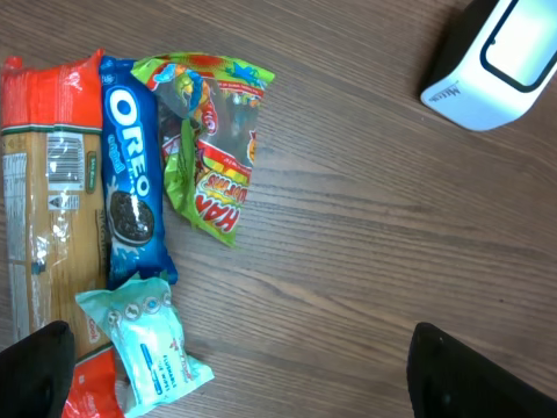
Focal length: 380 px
1. Nearest to the fingers out of the teal wipes pack near (134,312) and the white barcode scanner?
[A] the white barcode scanner
[B] the teal wipes pack
[B] the teal wipes pack
2. What is the separation between the fingertips and the gummy bag near (208,86)?
[A] 77.4 cm
[B] 142.2 cm
[C] 42.2 cm
[D] 23.0 cm
[D] 23.0 cm
3. What distance is the blue Oreo pack near (131,161) from the camera at?
[A] 16.9 cm
[B] 9.3 cm
[C] 30.6 cm
[C] 30.6 cm
4. left/right distance from the fingertips to the blue Oreo pack near (131,161)
[A] left 8.5 cm
[B] right 8.5 cm
[A] left 8.5 cm
